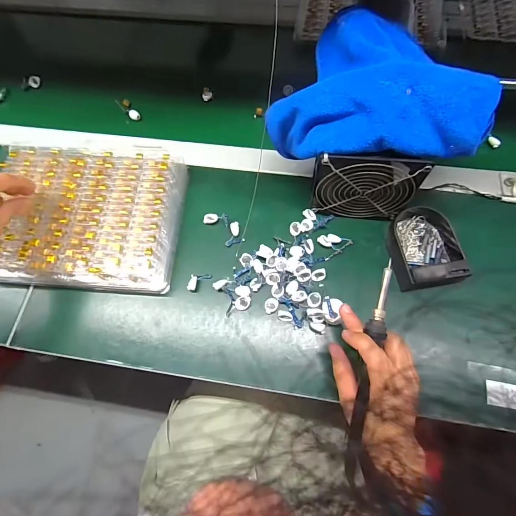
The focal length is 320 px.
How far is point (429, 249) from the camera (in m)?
0.386
